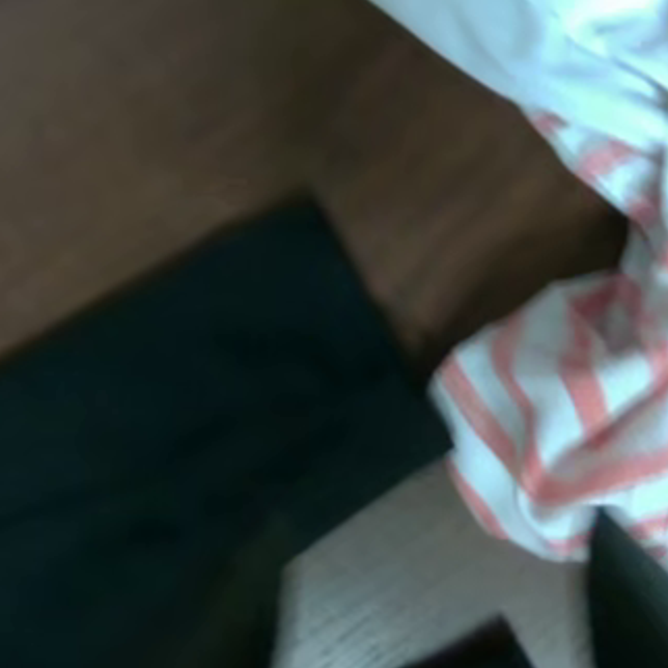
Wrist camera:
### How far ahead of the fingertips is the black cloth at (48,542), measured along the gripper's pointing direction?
Approximately 9.0 centimetres

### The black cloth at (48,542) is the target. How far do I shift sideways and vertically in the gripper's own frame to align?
Left 12.4 centimetres, then down 8.4 centimetres

